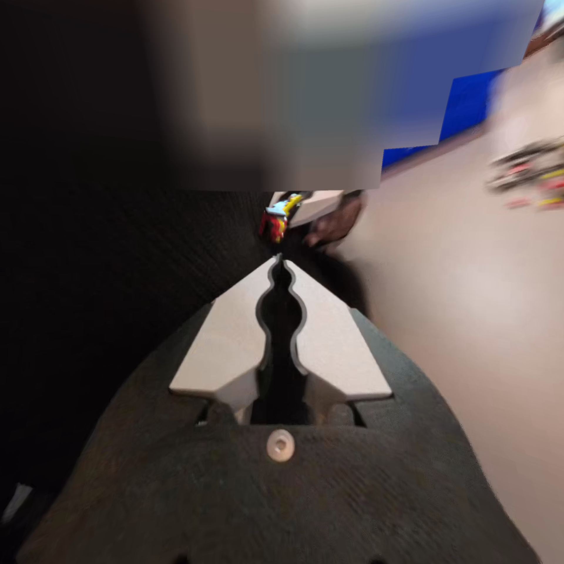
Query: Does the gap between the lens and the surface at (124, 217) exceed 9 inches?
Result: no
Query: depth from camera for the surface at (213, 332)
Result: About 3.2 inches from the camera.
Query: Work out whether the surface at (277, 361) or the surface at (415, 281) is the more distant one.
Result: That's the surface at (415, 281).
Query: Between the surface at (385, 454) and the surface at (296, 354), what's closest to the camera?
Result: Pretty sure it's the surface at (385, 454).
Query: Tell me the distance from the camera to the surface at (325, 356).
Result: About 2.9 inches.
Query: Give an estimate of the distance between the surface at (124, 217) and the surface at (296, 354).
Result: The distance is about 5.3 inches.
